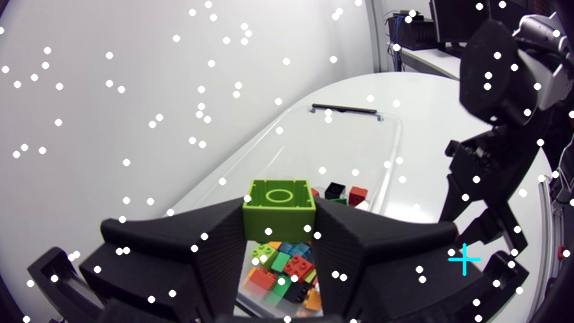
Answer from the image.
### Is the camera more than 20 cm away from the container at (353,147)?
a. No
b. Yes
b

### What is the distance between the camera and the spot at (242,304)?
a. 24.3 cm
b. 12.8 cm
b

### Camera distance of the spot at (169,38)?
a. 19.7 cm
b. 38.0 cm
b

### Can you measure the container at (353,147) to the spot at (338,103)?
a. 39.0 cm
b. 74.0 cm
a

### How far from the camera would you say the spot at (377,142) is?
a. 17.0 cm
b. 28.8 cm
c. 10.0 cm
b

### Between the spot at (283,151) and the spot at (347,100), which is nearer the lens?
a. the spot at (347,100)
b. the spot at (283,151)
b

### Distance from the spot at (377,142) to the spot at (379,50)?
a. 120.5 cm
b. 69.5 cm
b

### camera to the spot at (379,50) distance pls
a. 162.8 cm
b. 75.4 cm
b

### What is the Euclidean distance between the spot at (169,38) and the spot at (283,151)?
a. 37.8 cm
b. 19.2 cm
a

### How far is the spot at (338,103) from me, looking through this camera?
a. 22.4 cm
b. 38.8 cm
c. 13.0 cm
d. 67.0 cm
d

